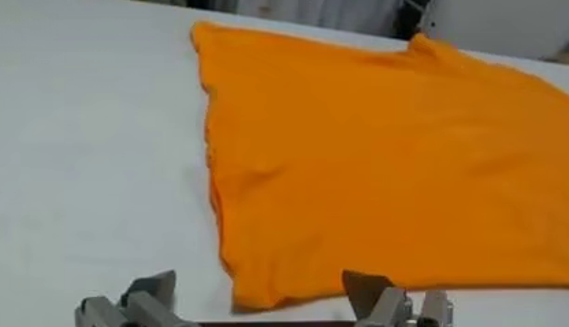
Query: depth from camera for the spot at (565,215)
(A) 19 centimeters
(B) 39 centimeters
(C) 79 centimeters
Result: B
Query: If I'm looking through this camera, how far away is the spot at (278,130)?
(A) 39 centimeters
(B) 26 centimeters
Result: A
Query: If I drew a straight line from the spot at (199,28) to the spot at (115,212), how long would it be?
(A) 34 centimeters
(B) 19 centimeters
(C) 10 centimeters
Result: A
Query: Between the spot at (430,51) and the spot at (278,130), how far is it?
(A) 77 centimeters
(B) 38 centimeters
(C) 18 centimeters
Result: B
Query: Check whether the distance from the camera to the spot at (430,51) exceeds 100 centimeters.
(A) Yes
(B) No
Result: B
